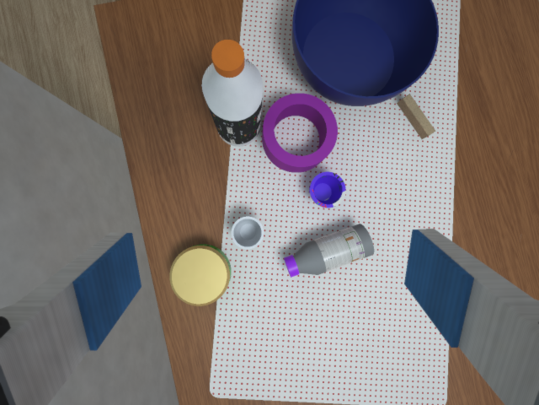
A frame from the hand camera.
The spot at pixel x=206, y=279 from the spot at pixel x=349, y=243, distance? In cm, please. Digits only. 21
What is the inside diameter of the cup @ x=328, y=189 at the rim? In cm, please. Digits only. 4
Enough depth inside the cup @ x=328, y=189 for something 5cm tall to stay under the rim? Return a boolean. False
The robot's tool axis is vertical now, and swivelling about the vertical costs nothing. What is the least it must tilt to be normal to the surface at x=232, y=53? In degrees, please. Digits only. 0
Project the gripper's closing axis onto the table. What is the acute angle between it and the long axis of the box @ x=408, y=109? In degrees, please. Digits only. 57
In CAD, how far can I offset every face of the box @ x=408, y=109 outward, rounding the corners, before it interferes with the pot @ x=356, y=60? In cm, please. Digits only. 2
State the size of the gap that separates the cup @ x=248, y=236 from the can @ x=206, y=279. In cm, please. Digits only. 3
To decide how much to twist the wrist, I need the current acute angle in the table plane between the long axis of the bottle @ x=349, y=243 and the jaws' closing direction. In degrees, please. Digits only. 18
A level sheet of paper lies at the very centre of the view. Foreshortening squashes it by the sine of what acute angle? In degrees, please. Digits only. 85
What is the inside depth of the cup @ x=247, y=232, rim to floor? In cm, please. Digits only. 4
